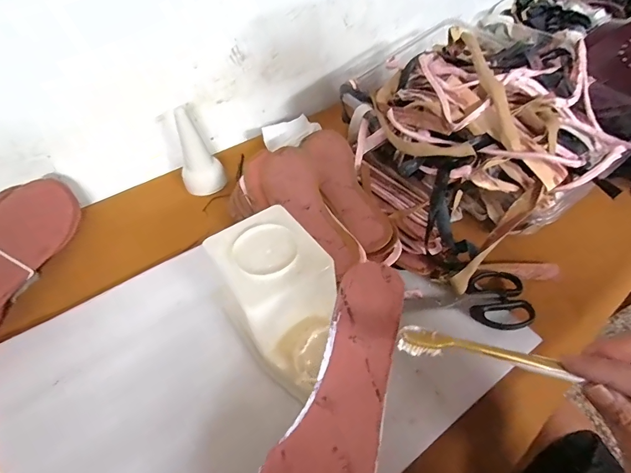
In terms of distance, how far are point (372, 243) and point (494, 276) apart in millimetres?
168

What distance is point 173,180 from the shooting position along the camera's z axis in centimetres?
64.9

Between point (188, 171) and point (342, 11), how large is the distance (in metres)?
0.405

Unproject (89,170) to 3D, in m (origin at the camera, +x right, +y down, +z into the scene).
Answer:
(-0.345, -0.102, 0.596)

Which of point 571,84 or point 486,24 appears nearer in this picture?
point 571,84

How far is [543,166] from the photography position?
0.418 meters

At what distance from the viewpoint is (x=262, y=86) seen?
2.246 feet

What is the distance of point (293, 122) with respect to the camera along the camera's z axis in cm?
69.2

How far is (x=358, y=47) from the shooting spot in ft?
2.407

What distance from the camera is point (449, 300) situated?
44.4 centimetres

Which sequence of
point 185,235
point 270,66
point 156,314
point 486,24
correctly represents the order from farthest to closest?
point 486,24
point 270,66
point 185,235
point 156,314

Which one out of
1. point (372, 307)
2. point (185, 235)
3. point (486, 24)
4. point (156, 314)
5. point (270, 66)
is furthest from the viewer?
point (486, 24)

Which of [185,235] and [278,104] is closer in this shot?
[185,235]

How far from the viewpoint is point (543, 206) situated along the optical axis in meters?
0.435

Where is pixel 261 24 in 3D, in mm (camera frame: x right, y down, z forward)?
(-86, -347, 616)

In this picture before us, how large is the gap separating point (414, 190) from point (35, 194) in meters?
0.526

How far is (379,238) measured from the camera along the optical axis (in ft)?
1.462

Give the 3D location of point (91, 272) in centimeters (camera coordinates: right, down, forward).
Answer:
(-31.5, 5.2, 55.0)

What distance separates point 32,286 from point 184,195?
234 millimetres

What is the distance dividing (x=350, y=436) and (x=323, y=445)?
0.020 m

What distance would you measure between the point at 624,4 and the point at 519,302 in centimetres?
93.2

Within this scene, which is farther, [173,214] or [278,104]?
[278,104]

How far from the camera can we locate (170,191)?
24.92 inches
